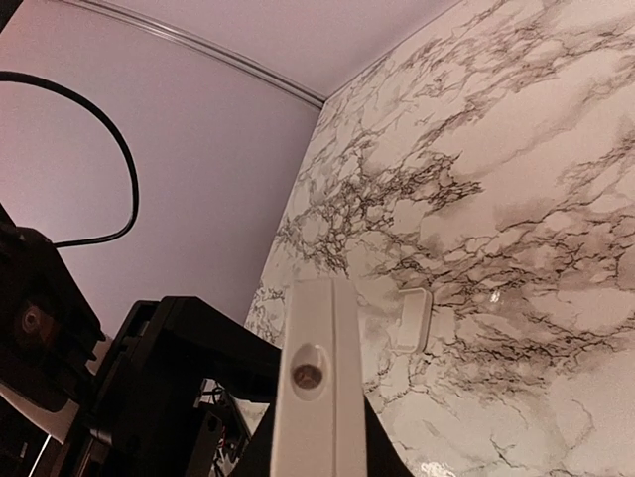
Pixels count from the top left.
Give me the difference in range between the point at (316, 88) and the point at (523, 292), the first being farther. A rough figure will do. approximately 65cm
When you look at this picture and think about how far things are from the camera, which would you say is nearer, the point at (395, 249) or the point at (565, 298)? the point at (565, 298)
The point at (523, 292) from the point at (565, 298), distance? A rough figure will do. approximately 3cm
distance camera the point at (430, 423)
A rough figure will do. approximately 22cm
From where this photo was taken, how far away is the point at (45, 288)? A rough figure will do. approximately 7cm
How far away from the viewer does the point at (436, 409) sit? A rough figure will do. approximately 22cm
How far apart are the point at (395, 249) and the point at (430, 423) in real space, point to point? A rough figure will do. approximately 18cm
